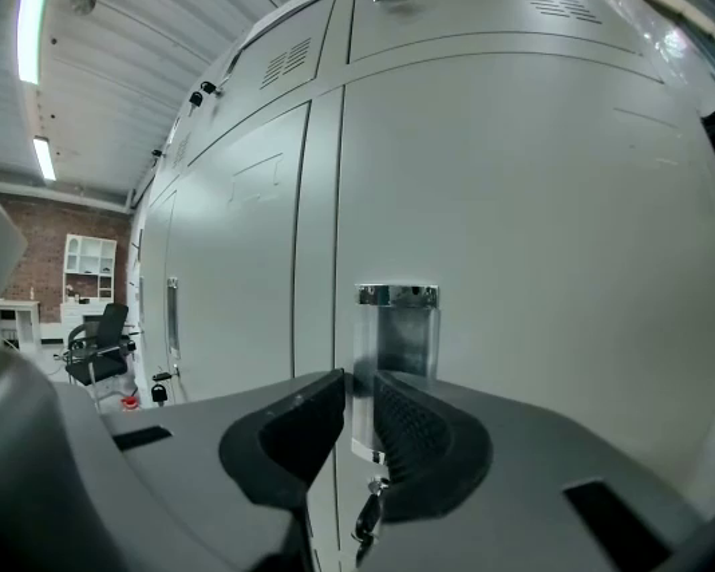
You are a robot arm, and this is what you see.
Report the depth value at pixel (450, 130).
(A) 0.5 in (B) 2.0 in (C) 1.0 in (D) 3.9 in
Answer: D
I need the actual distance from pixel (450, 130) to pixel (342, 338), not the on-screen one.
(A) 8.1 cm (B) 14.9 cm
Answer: B
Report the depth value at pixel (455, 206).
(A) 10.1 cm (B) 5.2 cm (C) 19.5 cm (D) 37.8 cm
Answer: A
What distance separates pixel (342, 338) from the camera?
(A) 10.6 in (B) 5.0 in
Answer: B
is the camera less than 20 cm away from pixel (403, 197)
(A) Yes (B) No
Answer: A
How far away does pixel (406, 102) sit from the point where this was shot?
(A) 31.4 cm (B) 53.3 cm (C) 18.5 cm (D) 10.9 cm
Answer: D
